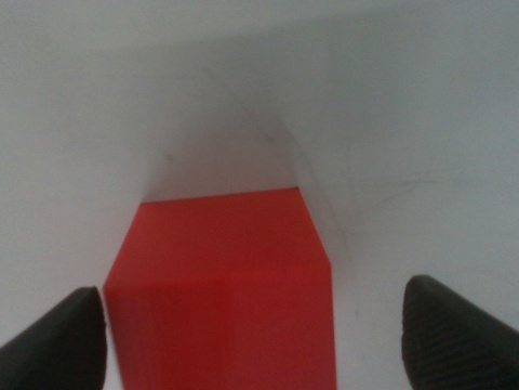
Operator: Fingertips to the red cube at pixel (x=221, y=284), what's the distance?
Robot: 20 mm
